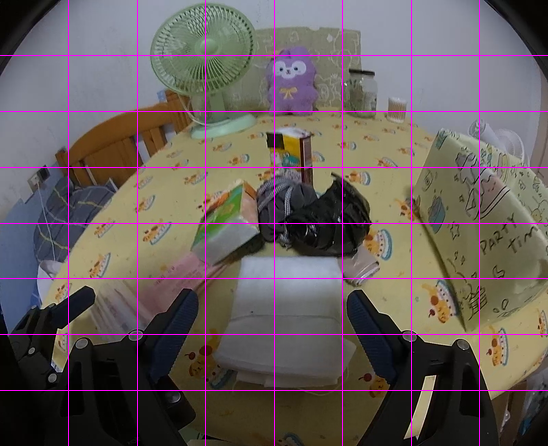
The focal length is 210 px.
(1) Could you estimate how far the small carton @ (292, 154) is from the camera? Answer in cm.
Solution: 19.6 cm
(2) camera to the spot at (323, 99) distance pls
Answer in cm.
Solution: 54.3 cm
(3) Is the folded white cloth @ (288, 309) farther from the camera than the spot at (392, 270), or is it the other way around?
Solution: the spot at (392, 270)
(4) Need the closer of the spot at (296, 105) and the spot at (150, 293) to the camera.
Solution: the spot at (150, 293)
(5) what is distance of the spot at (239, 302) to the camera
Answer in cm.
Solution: 12.8 cm
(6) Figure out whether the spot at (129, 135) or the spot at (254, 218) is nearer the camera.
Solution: the spot at (254, 218)
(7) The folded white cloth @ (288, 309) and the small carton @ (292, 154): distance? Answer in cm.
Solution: 14.5 cm
